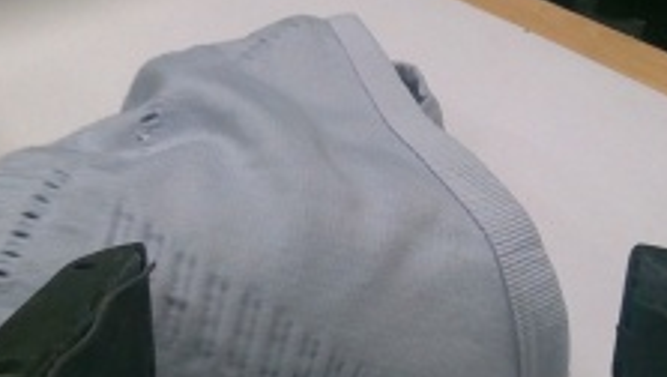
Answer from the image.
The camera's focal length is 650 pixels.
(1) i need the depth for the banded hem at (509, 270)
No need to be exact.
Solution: 14 cm
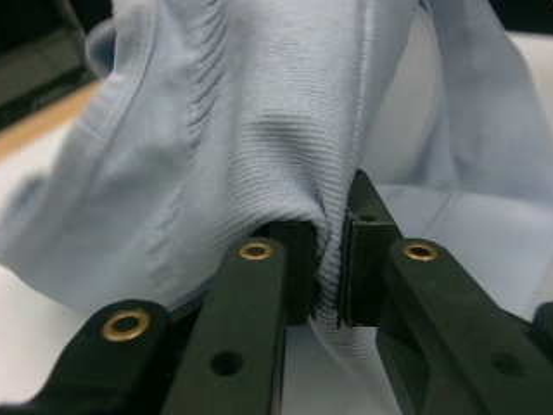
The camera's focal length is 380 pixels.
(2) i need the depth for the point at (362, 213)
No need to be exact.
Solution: 9 cm
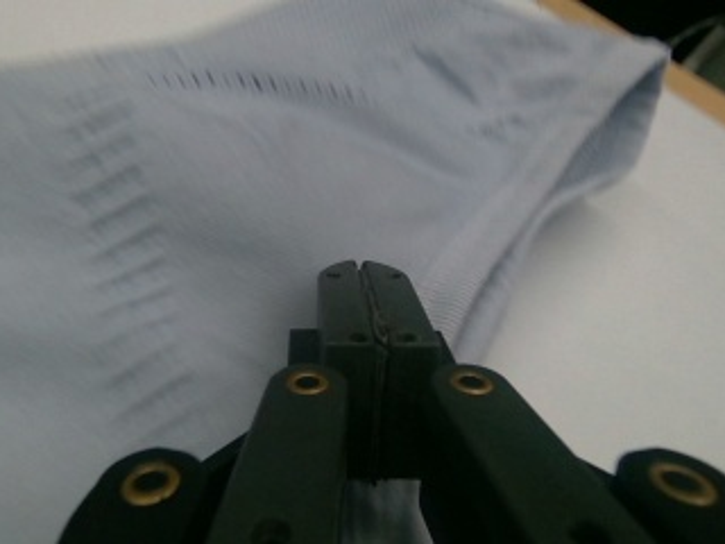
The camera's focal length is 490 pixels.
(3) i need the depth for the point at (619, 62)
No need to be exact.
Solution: 17 cm
